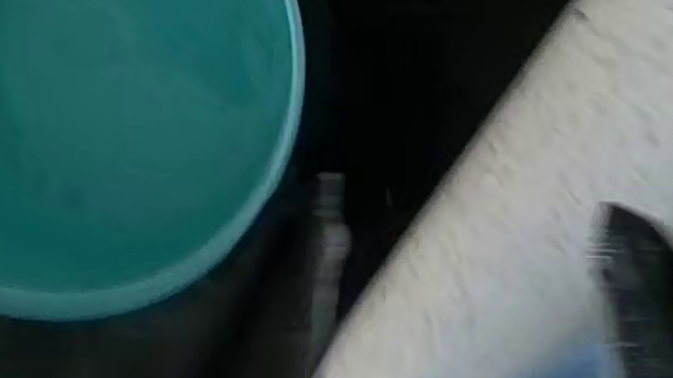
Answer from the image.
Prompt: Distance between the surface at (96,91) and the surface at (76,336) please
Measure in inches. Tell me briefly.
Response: 3.0 in

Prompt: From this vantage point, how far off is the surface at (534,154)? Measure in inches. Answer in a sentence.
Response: The depth is 9.4 in.

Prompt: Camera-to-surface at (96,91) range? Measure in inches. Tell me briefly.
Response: Close to 8.8 in.

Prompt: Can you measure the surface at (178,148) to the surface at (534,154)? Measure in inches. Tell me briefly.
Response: About 4.0 in.

